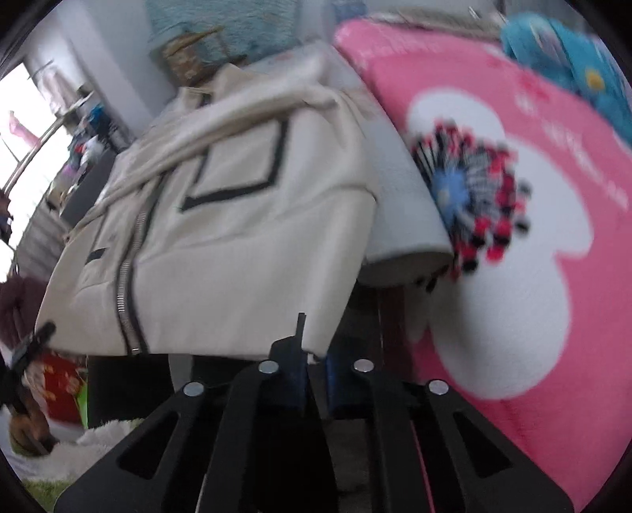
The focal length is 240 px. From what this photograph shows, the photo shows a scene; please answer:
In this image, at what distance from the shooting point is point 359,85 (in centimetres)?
25.6

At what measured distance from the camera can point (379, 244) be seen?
0.425ft

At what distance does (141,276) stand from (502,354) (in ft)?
0.909

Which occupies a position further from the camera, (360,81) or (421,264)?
(360,81)

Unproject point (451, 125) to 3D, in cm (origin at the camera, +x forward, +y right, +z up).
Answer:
(15.3, 11.4, 11.1)

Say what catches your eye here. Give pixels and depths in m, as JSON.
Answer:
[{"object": "pink flowered blanket", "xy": [513, 276], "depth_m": 0.092}, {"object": "jacket", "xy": [237, 244], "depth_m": 0.170}]

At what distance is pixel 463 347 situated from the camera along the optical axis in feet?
0.357

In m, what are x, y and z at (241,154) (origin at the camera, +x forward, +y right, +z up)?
(0.243, -0.079, 0.118)

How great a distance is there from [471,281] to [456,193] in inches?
2.39

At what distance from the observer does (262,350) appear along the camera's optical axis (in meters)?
0.145

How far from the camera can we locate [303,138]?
0.212m

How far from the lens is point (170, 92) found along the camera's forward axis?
1451 millimetres

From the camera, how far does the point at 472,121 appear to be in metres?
0.143

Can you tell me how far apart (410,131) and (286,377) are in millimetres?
217

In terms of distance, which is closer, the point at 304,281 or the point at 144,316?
the point at 304,281

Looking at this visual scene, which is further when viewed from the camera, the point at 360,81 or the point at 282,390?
the point at 360,81

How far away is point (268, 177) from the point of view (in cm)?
20.7

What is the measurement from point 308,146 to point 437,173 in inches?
4.33
